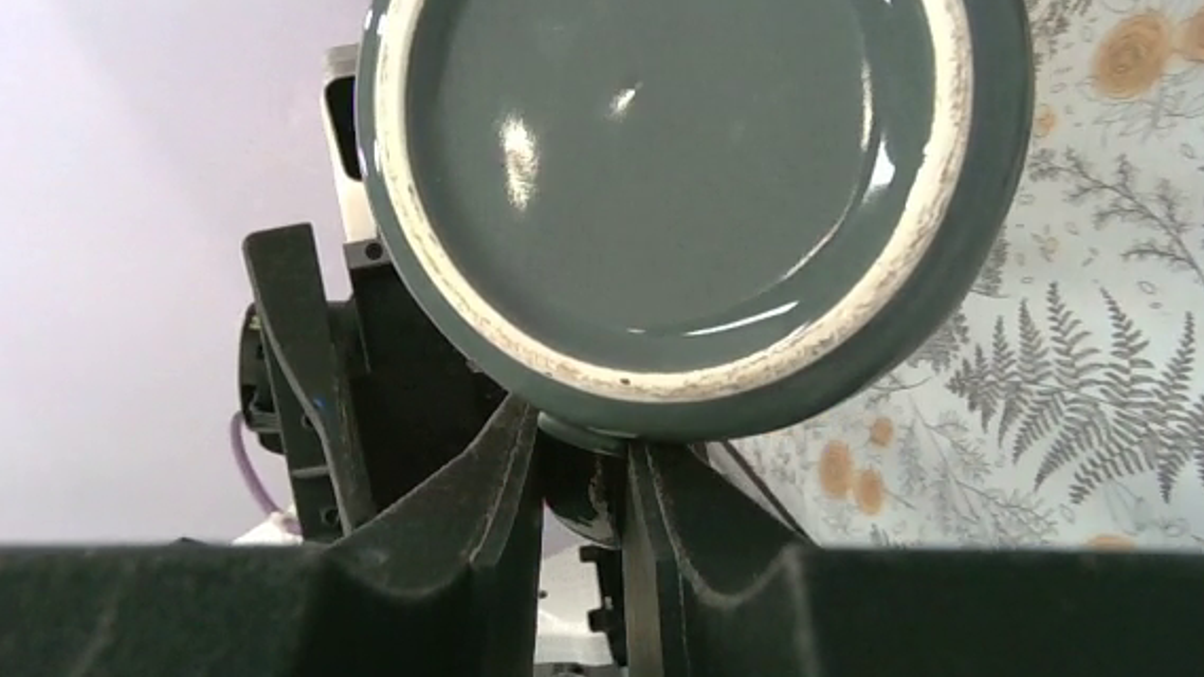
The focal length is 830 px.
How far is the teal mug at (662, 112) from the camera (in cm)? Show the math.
Actual size: about 7.4 cm
Edges: (358, 112), (1029, 112)
Size in the image = 1029 - 358 = 671 px
Depth = focal length * actual size / size in the image = 830 * 7.4 / 671 = 9.2 cm
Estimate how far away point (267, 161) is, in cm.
70.9
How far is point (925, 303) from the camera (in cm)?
9.1
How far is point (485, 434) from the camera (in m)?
0.12
